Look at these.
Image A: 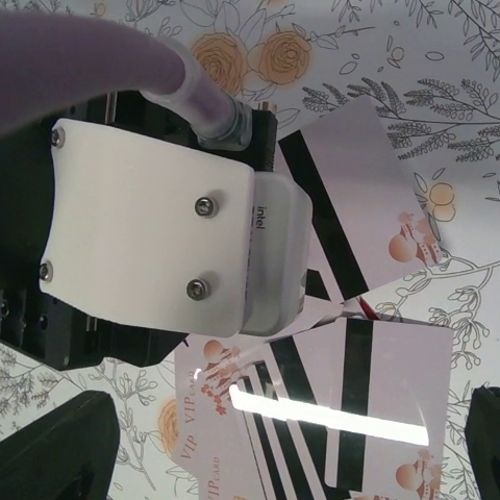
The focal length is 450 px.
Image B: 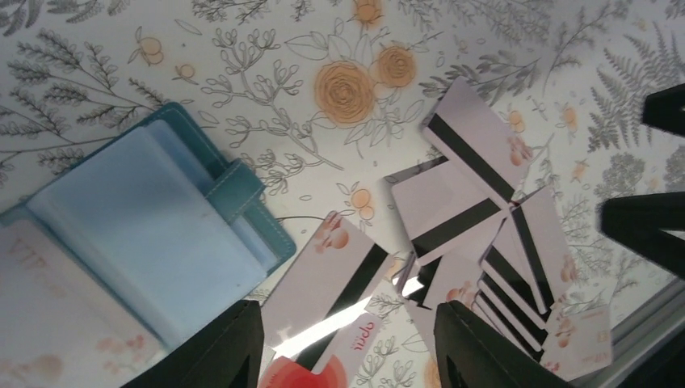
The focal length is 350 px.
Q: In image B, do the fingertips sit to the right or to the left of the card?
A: right
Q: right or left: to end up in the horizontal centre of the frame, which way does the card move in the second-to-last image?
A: left
